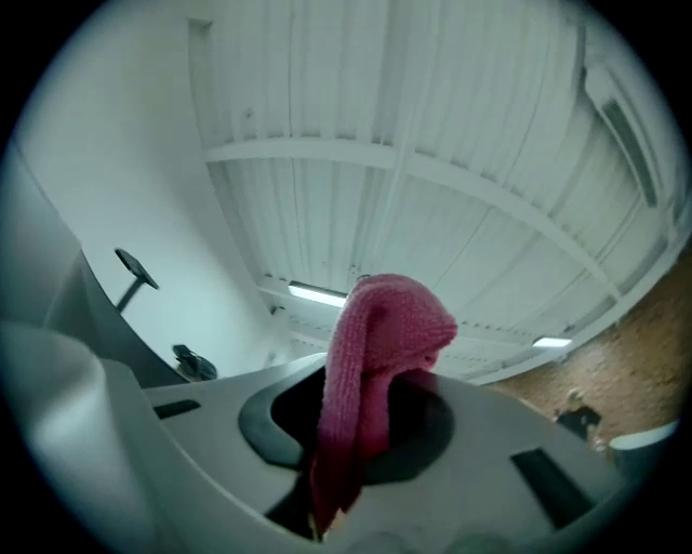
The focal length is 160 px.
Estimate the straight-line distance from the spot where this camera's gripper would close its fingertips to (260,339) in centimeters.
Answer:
295.7

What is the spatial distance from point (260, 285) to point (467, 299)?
8.762 ft

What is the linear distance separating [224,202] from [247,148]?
641mm

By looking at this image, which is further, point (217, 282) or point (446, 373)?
point (446, 373)

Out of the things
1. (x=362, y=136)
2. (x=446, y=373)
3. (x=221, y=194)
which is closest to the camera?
(x=362, y=136)

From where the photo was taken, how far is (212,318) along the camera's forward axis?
1.395 metres

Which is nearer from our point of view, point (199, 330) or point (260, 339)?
point (199, 330)

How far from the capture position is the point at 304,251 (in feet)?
5.519

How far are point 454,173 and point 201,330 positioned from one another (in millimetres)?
2413

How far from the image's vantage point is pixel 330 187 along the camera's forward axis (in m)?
1.126

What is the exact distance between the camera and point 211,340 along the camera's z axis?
4.596 ft

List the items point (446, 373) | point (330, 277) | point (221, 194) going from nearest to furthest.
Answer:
point (221, 194) → point (330, 277) → point (446, 373)

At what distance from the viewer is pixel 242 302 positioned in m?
1.873

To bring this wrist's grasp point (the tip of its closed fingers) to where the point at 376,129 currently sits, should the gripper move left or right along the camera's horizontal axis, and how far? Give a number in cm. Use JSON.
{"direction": "right", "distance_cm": 18.1}

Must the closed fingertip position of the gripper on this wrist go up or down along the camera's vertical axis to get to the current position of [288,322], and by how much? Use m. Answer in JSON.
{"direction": "down", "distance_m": 0.884}

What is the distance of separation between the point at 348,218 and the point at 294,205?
18.76 inches

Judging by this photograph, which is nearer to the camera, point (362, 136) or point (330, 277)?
point (362, 136)

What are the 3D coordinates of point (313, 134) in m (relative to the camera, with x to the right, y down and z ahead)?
(-0.224, -0.921, 0.858)

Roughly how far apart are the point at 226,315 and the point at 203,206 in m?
1.197

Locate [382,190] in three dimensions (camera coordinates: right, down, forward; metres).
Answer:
(0.245, -0.603, 1.067)

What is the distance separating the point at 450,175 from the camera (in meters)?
0.783

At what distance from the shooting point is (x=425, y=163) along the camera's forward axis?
2.535ft

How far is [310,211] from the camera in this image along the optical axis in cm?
131.0

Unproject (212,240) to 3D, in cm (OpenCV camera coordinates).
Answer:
(-123.1, -32.6, 123.0)

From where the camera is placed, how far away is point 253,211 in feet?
4.638

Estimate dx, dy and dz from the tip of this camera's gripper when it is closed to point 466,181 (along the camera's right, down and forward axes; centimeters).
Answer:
(72.4, -62.7, 67.1)

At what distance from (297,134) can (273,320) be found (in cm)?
278.1
